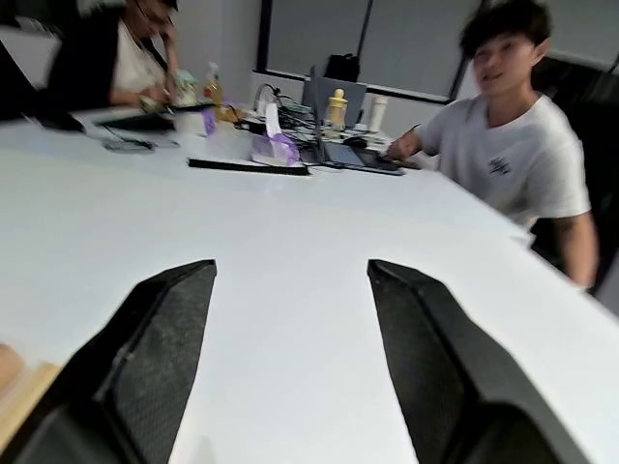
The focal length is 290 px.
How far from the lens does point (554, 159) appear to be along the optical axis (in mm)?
713

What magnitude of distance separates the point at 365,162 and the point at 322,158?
0.460 ft

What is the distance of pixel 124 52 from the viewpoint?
3.445 ft

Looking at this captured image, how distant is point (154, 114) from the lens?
816 mm

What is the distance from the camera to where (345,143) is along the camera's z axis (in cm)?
102.2

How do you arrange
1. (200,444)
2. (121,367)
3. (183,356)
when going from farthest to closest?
(200,444) → (183,356) → (121,367)

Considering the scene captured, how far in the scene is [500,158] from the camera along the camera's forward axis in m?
0.79

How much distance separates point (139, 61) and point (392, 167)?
1.02m

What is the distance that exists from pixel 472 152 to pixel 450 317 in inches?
37.64

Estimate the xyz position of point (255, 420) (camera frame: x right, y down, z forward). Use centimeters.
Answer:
(-2.8, 10.1, 17.3)

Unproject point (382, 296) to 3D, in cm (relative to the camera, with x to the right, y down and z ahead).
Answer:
(2.4, 1.4, 8.9)

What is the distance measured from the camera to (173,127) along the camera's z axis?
2.704ft

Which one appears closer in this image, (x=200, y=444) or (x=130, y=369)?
(x=130, y=369)

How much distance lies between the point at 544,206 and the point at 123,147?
99.8cm

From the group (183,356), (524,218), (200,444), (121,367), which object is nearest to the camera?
(121,367)

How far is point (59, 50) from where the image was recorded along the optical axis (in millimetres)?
964

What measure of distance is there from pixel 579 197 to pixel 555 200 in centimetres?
5.0

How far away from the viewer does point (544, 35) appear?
685 millimetres

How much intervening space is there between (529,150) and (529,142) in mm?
20

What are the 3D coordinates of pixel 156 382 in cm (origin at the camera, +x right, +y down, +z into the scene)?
(-3.1, 2.8, 6.2)

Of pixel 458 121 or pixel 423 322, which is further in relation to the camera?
pixel 458 121

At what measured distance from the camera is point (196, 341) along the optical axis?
85 millimetres
